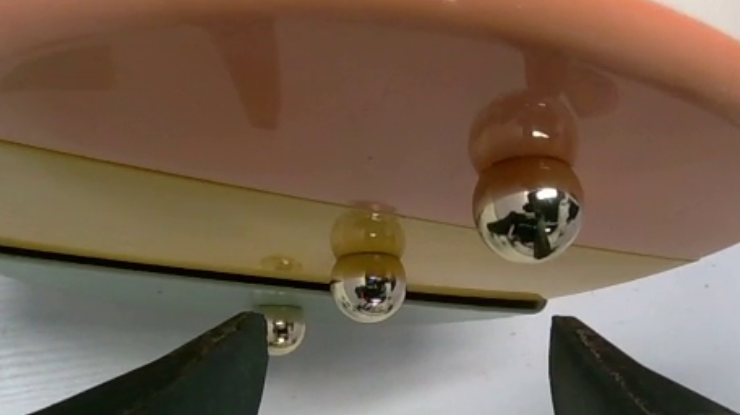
> How far do I shift left or right to line up with the orange drawer at x=325, y=73? Reply in plain English.
1.0 centimeters to the left to line up with the orange drawer at x=325, y=73.
